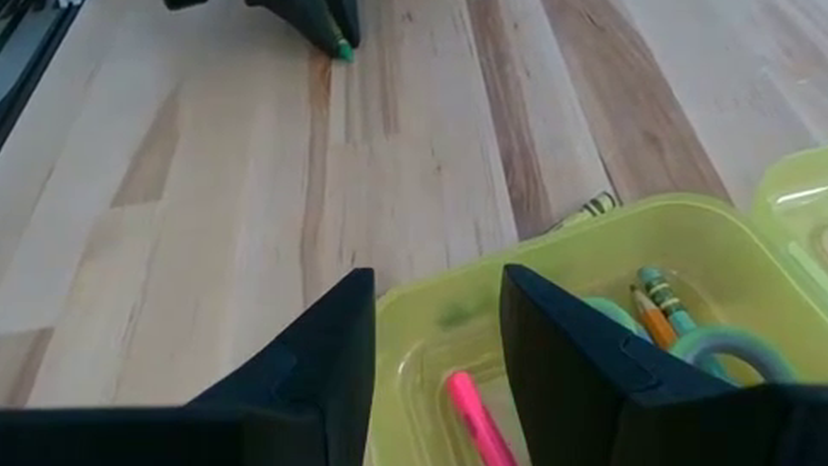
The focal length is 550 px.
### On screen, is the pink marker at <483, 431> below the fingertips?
yes

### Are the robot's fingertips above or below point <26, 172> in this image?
below

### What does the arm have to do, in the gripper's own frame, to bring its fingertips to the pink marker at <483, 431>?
2.3 cm to the right, then 8.0 cm down, then 4.6 cm forward

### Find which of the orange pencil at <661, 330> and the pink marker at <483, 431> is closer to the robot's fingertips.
pink marker

